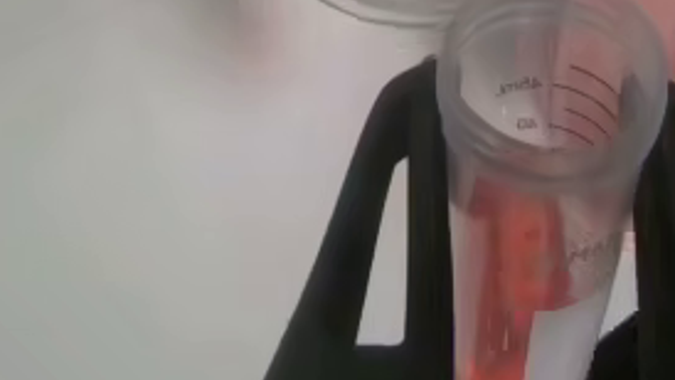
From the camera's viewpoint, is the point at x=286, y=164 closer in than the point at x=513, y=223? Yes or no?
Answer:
no
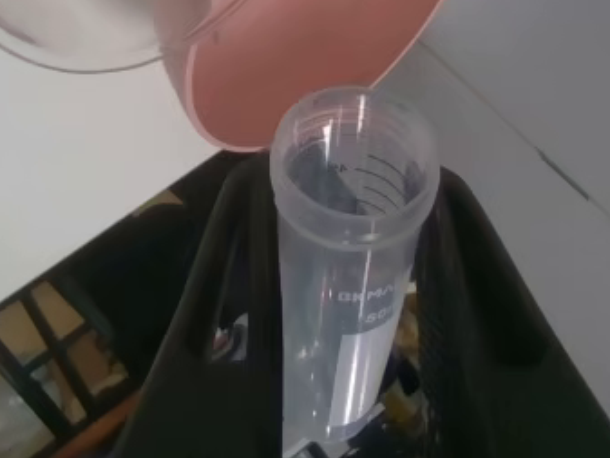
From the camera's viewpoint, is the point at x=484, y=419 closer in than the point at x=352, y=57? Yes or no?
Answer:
yes
